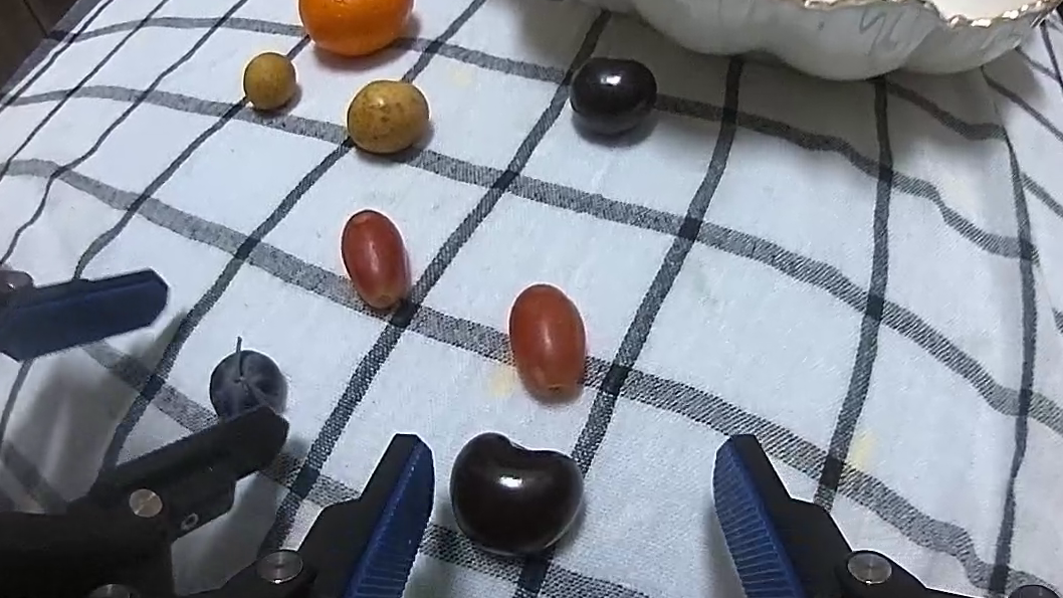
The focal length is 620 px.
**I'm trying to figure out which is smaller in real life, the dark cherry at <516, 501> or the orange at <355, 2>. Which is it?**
dark cherry

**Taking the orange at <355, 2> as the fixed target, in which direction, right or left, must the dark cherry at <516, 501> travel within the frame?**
left

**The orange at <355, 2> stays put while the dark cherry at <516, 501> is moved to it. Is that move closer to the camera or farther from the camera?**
farther

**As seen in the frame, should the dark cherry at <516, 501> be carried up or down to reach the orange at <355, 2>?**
up

